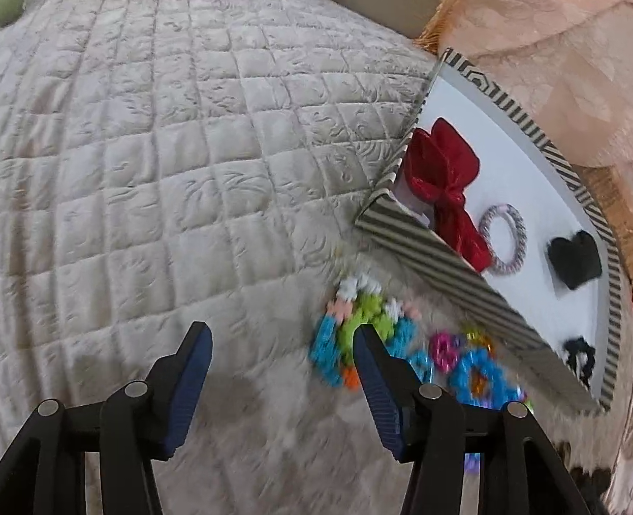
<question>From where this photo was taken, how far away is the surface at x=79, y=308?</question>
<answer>0.112 meters</answer>
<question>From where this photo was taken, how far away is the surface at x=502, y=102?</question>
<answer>0.252 meters</answer>
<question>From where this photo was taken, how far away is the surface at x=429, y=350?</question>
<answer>0.165 meters</answer>
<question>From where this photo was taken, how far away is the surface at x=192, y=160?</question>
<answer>0.156 meters</answer>
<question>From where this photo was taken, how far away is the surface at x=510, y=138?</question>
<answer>0.274 meters</answer>
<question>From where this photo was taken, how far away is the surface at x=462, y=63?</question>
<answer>0.242 meters</answer>
